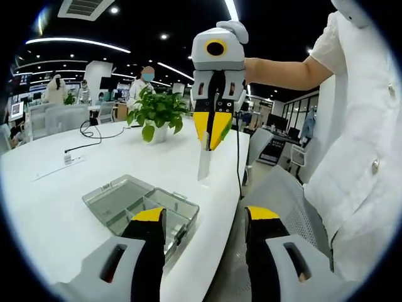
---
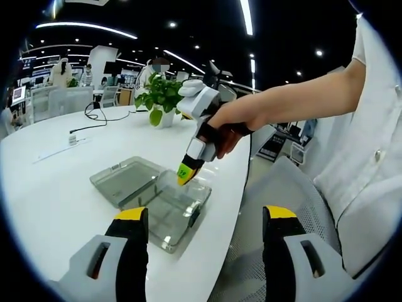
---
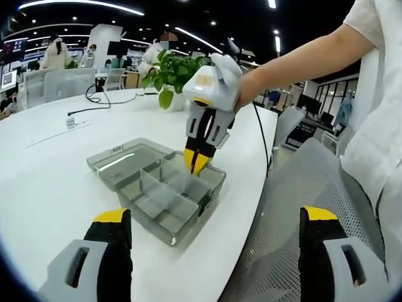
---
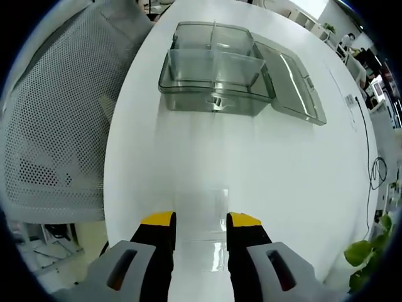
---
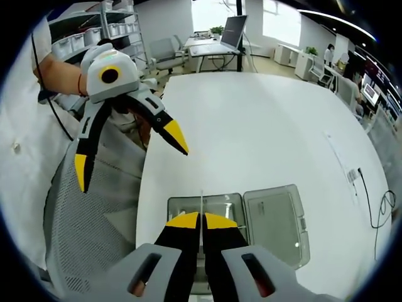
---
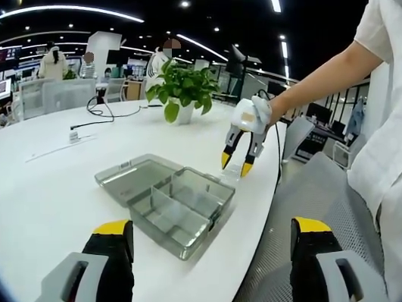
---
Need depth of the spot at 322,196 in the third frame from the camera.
0.170 m
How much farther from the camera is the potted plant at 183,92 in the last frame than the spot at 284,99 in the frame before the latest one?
0.260 m
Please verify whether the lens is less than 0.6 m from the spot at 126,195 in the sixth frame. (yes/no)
yes
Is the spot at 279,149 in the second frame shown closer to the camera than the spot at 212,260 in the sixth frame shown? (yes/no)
no
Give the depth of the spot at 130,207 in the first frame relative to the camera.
0.220 m
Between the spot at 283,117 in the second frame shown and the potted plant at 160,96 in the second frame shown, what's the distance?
0.612 m
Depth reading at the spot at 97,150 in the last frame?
0.415 m
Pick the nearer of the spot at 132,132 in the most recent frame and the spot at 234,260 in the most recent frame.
the spot at 234,260 in the most recent frame
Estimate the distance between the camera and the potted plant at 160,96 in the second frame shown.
0.630 m
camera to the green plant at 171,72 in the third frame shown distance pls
0.634 m
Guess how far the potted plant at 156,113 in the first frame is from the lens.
0.649 m
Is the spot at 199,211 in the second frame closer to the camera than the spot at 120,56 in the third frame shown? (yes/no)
yes
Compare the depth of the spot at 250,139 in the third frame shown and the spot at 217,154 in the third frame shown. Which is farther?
the spot at 250,139 in the third frame shown
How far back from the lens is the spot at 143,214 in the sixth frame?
0.251 m
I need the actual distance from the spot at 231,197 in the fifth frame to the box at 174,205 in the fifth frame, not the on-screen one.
0.093 m
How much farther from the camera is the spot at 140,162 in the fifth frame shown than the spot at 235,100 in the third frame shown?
0.086 m
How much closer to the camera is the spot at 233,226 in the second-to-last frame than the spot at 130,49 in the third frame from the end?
0.104 m
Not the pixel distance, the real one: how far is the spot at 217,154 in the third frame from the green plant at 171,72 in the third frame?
0.462 m
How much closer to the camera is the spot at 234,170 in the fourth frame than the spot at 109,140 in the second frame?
0.291 m
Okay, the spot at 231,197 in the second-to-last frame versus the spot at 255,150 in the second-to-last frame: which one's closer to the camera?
the spot at 231,197 in the second-to-last frame
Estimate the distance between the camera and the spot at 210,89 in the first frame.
0.180 m
